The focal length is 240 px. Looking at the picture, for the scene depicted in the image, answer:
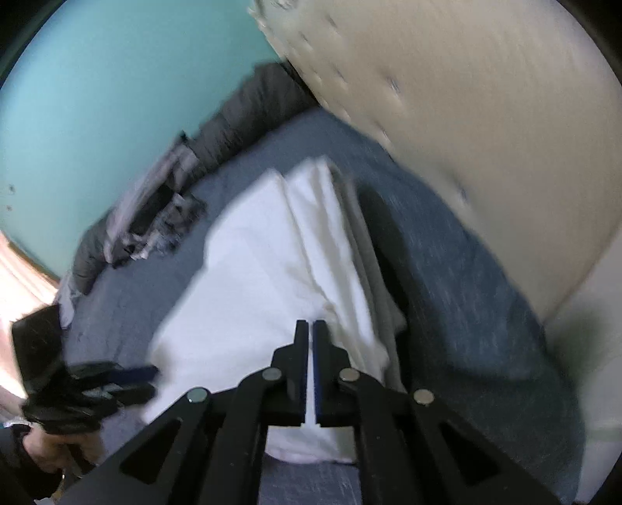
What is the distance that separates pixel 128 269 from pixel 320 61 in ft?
3.384

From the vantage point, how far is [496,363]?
12.8 centimetres

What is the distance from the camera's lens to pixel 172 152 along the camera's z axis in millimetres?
794

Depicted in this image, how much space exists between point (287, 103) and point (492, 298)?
78.7 centimetres

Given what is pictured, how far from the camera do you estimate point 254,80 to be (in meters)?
0.622

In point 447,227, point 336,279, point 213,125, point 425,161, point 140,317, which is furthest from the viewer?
point 213,125

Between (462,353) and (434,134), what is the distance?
21.7 centimetres

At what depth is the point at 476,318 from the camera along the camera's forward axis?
0.513 ft

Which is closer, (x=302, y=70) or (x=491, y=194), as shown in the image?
(x=491, y=194)

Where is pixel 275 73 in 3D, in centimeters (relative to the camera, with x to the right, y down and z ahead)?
(-11.6, -63.5, 59.3)

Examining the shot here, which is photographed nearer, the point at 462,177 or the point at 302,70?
the point at 462,177

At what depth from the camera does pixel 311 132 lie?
1.925 ft

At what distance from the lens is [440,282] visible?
0.195 metres

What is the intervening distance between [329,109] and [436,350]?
2.269 feet

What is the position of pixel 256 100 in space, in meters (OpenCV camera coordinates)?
(-0.179, -0.551, 0.640)

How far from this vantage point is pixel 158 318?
1.588ft

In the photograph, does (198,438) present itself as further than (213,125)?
No

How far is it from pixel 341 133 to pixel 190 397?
56.6 cm

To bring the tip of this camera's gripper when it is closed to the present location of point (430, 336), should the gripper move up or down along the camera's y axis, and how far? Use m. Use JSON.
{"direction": "down", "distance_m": 0.023}

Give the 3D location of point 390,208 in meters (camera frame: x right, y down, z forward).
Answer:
(0.101, -0.071, 0.282)

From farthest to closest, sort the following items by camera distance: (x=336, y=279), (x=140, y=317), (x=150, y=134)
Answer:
(x=150, y=134) → (x=140, y=317) → (x=336, y=279)

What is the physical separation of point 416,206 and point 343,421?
26.1 centimetres

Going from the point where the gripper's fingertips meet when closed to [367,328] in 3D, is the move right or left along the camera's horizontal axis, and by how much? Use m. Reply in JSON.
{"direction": "right", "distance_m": 0.027}

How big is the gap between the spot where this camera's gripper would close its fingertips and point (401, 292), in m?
0.120

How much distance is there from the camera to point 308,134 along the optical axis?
0.588 metres

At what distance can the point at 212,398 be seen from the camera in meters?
0.066

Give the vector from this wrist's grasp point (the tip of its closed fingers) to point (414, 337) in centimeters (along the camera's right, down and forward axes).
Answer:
(8.7, 2.5, 5.1)
